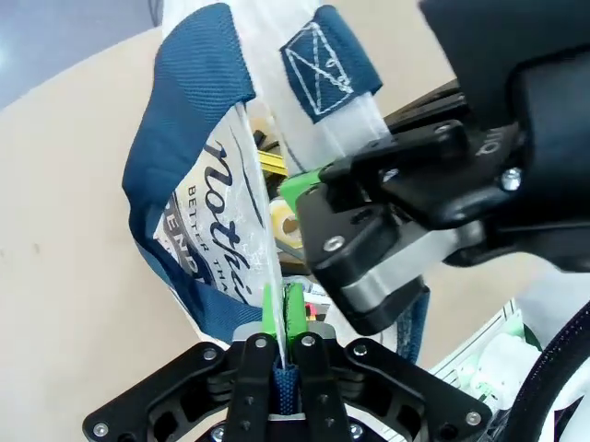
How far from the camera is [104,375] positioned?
0.334 meters

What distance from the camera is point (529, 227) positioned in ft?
0.203

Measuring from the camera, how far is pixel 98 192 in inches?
13.13

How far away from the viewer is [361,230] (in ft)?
0.265

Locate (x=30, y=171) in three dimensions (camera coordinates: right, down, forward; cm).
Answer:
(-31.7, -6.4, 30.9)

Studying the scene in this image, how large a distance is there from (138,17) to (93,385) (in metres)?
1.419

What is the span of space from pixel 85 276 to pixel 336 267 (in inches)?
14.14

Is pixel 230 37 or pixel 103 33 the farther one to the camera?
pixel 103 33

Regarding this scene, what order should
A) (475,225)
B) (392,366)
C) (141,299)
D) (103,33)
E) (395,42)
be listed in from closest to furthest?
(475,225) < (392,366) < (141,299) < (395,42) < (103,33)

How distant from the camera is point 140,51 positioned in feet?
1.115

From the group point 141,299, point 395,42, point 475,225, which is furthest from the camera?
point 395,42

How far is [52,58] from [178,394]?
5.178ft

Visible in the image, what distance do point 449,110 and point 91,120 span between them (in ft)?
1.243

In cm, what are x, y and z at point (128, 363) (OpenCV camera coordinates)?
(-19.9, 16.6, 34.2)

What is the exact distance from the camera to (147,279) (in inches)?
13.76

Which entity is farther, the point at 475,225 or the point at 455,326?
the point at 455,326

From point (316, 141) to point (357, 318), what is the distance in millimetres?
77

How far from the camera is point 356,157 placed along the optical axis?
11.1 cm

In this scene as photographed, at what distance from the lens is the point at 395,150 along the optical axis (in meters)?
0.095

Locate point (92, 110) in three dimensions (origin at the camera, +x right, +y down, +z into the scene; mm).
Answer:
(-239, -136, 328)

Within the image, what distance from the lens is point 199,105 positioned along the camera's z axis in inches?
4.77

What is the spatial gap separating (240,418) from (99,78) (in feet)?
1.334

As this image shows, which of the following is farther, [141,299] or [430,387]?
[141,299]
